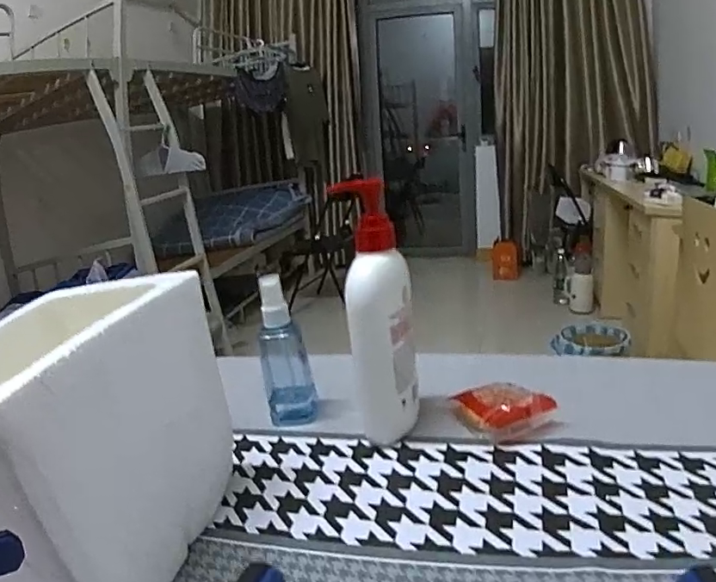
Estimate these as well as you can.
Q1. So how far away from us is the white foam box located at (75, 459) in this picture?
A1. about 23 centimeters

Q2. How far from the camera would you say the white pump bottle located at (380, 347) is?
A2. about 38 centimeters

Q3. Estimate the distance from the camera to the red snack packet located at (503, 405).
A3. about 39 centimeters

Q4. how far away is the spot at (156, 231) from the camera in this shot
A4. about 352 centimeters

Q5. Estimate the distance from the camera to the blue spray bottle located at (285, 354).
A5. about 44 centimeters

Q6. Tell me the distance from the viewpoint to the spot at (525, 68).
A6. about 338 centimeters

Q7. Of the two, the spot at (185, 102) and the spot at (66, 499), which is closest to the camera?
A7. the spot at (66, 499)

